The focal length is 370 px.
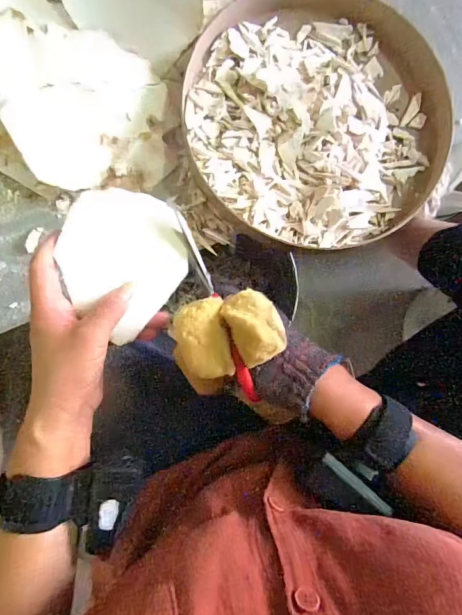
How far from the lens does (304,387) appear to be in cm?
28.6

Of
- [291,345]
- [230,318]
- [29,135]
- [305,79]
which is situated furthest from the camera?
[305,79]

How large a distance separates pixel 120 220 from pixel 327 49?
0.333 meters

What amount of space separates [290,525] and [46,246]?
10.74 inches

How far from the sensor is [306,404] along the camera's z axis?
0.286 meters

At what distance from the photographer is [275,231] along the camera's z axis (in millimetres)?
416

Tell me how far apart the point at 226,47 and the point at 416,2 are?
27.0cm

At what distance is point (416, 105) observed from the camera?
444 millimetres

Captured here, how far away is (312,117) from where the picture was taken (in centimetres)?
41.4

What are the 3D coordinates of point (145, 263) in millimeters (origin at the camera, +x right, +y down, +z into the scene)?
(-73, -38, 322)

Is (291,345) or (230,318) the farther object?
(291,345)

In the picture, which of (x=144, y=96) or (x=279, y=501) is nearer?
(x=279, y=501)

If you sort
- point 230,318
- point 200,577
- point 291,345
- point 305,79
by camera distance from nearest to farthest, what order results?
point 200,577 < point 230,318 < point 291,345 < point 305,79

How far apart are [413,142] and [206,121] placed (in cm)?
24.4

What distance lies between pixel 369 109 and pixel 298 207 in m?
0.141

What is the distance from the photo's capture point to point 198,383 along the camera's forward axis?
35.6cm

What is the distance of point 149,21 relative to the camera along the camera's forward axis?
391mm

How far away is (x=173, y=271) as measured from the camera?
32.6cm

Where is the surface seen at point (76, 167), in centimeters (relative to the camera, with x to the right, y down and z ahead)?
(-16.3, -14.9, 39.8)

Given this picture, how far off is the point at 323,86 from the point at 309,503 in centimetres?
42.3

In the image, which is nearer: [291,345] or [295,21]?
[291,345]

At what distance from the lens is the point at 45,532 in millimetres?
271

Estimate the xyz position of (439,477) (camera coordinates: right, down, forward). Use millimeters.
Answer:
(146, 119, 260)
